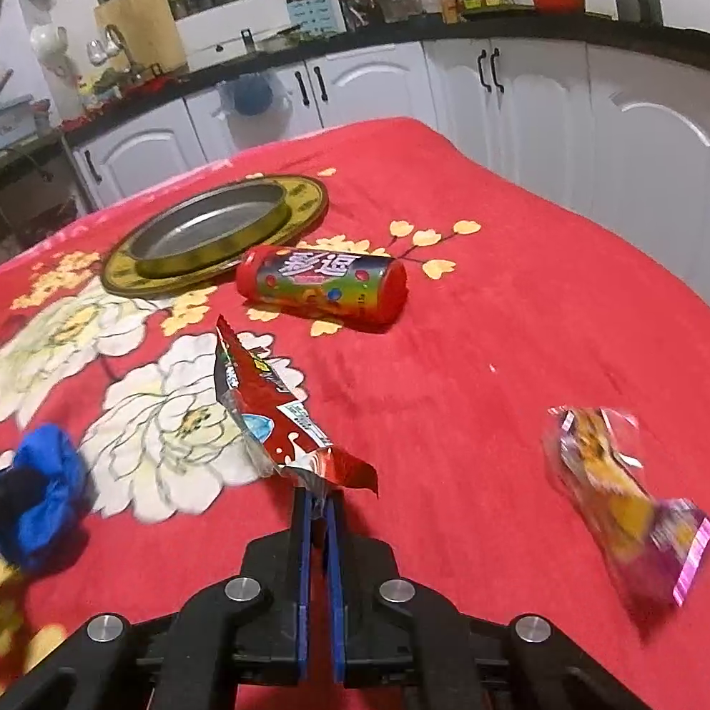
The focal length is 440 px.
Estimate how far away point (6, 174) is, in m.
1.128
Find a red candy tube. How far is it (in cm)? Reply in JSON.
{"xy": [314, 282], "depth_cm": 21.1}
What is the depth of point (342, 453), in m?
0.119
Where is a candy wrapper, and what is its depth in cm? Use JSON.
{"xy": [291, 446], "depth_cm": 12.8}
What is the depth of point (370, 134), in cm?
42.5
